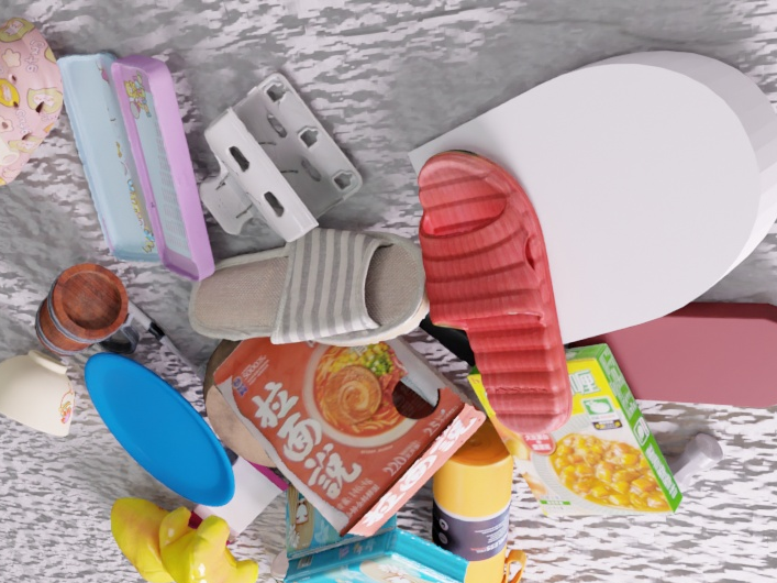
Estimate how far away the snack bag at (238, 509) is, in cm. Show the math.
Edge pixels: (250, 462), (195, 526)
Real size ≈ 10.2 cm
Size in pixels = sqrt((250 - 195)^2 + (526 - 462)^2) = 84 px
Focal length ≈ 1010 px
Distance from the camera = focal length * real size / size in pixels = 1010 * 10.2 / 84 = 122.6 cm
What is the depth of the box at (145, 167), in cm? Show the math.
Edge pixels: (138, 55), (190, 279)
Real size ≈ 22.0 cm
Size in pixels = sqrt((190 - 138)^2 + (279 - 55)^2) = 230 px
Distance from the camera = focal length * real size / size in pixels = 1010 * 22.0 / 230 = 96.6 cm
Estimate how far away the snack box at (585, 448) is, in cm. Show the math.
Edge pixels: (573, 348), (658, 514)
Real size ≈ 16.2 cm
Size in pixels = sqrt((658 - 573)^2 + (514 - 348)^2) = 186 px
Distance from the camera = focal length * real size / size in pixels = 1010 * 16.2 / 186 = 88.0 cm
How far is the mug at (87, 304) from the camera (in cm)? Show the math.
Edge pixels: (35, 316), (128, 316)
Real size ≈ 10.0 cm
Size in pixels = 128 - 35 = 93 px
Distance from the camera = focal length * real size / size in pixels = 1010 * 10.0 / 93 = 108.6 cm
